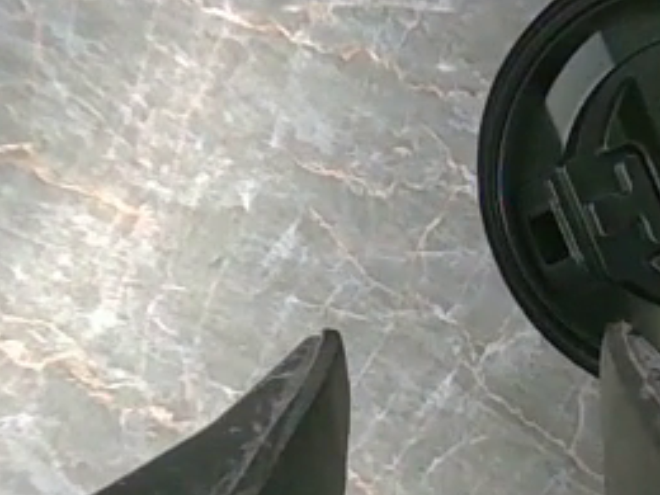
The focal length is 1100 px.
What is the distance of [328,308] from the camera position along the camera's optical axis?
0.245 metres

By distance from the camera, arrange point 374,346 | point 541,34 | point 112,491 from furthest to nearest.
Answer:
point 374,346
point 541,34
point 112,491

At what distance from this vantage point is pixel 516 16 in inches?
9.33

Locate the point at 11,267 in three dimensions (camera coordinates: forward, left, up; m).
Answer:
(0.256, 0.069, -0.004)

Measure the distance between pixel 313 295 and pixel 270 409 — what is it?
131mm

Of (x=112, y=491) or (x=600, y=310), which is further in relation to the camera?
(x=600, y=310)

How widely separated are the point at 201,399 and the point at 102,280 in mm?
34

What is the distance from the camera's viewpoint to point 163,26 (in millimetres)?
249

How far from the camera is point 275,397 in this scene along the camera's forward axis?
0.396 ft

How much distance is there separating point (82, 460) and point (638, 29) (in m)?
0.154

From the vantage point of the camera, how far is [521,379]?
239 mm

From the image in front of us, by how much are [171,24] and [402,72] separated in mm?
52

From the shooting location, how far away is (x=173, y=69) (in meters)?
0.249

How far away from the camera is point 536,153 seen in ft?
0.753

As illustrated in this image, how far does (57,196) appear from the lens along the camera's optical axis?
0.833 feet

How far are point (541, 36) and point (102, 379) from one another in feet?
0.401

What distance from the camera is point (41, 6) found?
253mm

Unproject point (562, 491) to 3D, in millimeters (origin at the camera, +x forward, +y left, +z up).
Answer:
(238, -52, -54)

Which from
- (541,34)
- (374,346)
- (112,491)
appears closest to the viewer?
(112,491)

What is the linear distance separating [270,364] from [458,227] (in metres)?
0.051

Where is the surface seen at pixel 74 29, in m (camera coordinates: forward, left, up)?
(0.252, 0.055, 0.048)

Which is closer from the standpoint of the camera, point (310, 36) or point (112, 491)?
point (112, 491)
